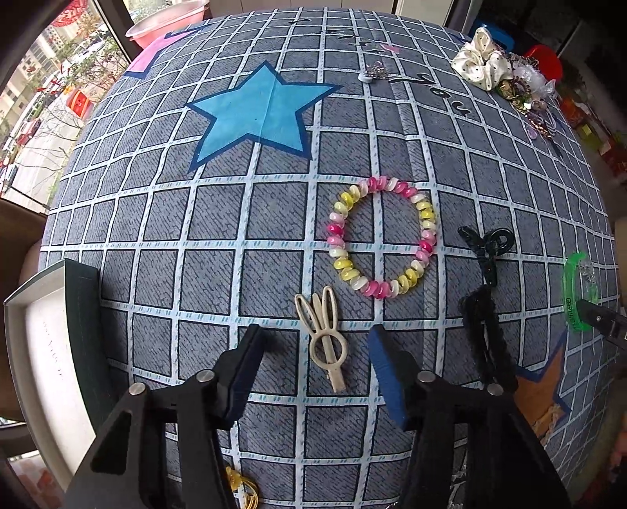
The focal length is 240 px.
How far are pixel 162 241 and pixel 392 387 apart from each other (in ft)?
0.504

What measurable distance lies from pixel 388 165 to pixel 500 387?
0.141 meters

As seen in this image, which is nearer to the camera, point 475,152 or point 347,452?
point 347,452

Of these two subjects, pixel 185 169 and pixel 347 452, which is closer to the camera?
pixel 347 452

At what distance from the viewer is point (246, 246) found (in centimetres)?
13.4

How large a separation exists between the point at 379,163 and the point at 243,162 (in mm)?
90

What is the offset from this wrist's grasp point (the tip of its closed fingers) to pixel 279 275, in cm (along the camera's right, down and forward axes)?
(-2.0, -3.0, 0.0)

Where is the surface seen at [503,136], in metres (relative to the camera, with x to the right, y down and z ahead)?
(0.182, -0.128, 0.156)

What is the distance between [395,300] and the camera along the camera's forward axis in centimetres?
12.8

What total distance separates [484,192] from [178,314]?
0.226 m

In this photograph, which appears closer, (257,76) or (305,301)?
(305,301)

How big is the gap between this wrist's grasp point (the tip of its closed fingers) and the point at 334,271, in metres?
0.035

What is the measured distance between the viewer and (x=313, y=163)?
14.4cm

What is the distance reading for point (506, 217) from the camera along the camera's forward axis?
0.139 metres

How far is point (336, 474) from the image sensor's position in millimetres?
108

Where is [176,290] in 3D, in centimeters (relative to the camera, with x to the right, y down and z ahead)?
(-8.5, 1.4, 12.9)

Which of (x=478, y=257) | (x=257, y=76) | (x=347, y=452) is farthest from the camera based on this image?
(x=257, y=76)

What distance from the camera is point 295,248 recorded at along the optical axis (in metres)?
0.134

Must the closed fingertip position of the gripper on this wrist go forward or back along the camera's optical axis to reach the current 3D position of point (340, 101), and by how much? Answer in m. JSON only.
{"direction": "forward", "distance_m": 0.026}

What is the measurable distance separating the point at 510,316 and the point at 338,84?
0.224 metres

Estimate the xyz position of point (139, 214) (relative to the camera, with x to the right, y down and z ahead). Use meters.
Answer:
(-0.130, -0.039, 0.139)

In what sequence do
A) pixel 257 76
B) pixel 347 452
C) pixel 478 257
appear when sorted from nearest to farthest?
pixel 347 452 < pixel 478 257 < pixel 257 76

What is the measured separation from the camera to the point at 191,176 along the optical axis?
5.64 inches

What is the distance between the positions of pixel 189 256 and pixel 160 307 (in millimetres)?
38

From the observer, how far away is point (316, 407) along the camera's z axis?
0.117 m

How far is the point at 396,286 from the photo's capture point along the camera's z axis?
124 millimetres

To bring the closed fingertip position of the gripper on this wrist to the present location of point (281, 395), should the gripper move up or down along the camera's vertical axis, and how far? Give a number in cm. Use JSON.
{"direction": "down", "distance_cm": 3.5}
